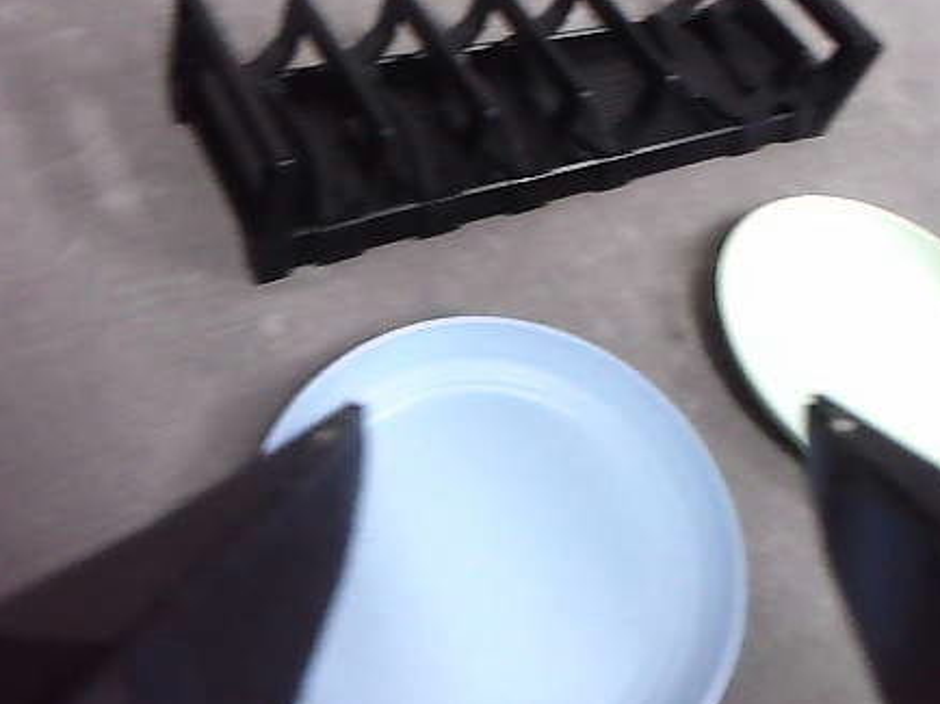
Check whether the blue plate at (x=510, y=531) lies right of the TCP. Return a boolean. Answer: false
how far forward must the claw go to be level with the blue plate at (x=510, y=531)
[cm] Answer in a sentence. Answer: For the fingertips to be even with the blue plate at (x=510, y=531), the arm must advance 22.3 cm.
